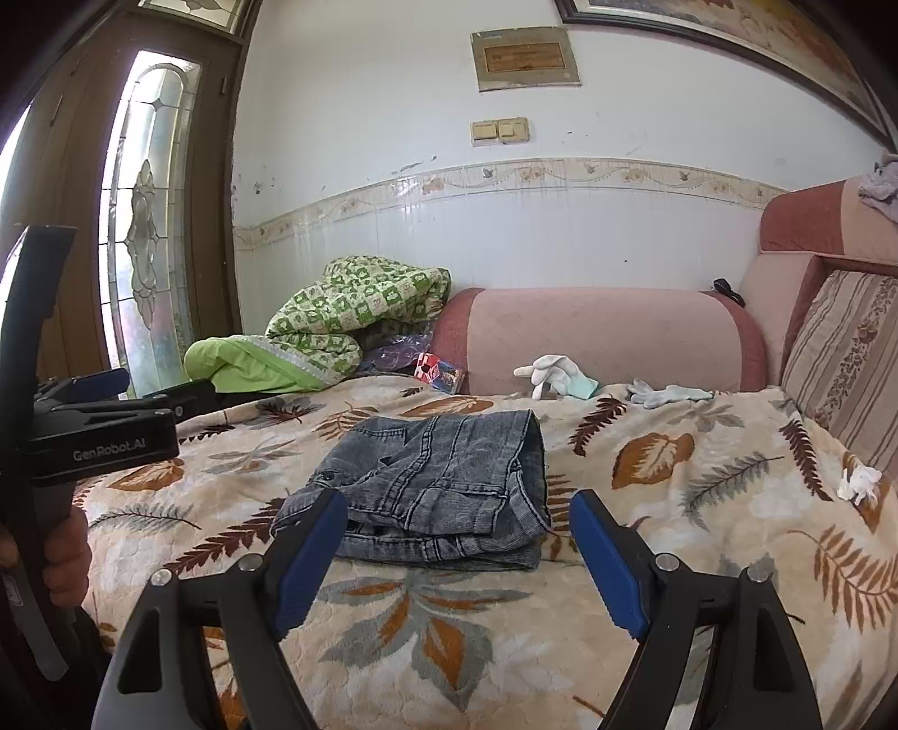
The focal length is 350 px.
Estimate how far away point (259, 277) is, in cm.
116.9
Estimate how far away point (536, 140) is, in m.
0.788
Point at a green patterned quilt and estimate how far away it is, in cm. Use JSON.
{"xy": [307, 351], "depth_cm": 70.1}
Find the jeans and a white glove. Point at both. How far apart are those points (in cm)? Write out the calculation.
Jeans: at (441, 490), depth ≈ 28.1 cm
White glove: at (556, 371), depth ≈ 65.8 cm
Difference across the image ≈ 24.6 cm
Depth difference = 65.8 − 28.1 = 37.7 cm
Straight-line distance = √(difference across the image² + depth difference²) = √(24.6² + 37.7²) = 45.0 cm
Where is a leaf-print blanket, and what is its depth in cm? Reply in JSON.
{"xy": [728, 482], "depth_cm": 31.1}
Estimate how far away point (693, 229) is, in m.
0.741
